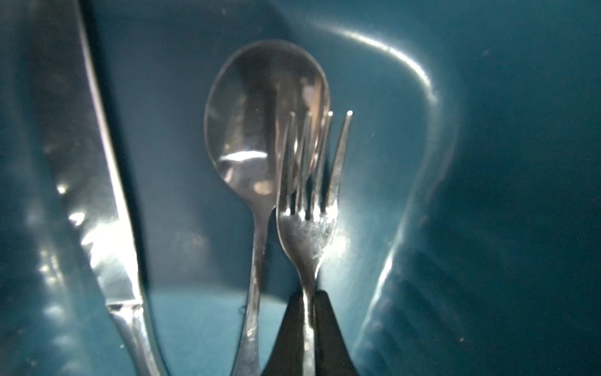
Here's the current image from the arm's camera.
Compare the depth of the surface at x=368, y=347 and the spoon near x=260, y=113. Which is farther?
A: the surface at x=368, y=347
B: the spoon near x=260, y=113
A
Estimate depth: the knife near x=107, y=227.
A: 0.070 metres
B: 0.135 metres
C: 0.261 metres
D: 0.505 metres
A
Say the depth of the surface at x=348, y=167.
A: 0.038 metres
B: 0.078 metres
B
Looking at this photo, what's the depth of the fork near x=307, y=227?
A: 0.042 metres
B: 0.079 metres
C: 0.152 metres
B
